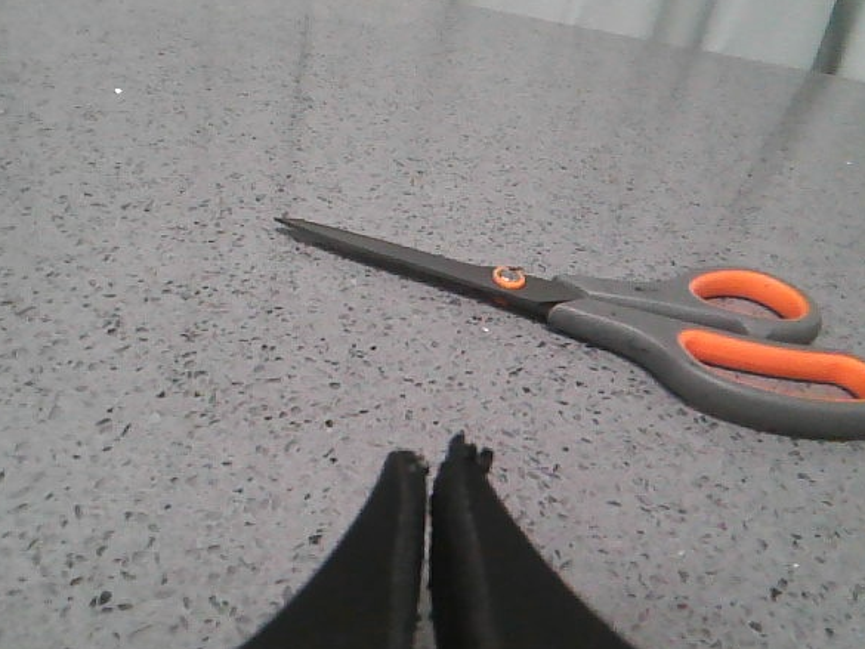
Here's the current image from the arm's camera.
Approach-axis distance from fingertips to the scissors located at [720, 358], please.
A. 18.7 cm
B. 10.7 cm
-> B
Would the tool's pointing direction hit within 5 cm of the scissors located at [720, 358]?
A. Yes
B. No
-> B
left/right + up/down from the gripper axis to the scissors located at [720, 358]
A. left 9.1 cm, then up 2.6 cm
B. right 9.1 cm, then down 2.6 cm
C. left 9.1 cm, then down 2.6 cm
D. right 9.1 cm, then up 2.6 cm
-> B
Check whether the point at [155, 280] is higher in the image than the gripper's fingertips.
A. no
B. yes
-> B
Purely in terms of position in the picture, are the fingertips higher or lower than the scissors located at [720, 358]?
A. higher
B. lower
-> B
